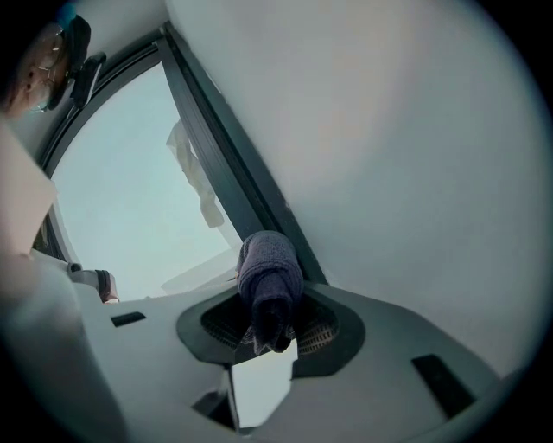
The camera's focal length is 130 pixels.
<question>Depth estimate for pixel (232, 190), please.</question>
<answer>I'd say 5.8 inches.</answer>
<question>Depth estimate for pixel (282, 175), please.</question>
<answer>I'd say 4.6 inches.</answer>
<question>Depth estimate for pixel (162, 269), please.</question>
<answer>I'd say 11.8 inches.</answer>
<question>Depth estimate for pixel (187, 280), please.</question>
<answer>I'd say 12.8 inches.</answer>
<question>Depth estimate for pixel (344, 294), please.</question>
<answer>I'd say 2.6 inches.</answer>
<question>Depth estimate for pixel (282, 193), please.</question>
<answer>I'd say 5.1 inches.</answer>
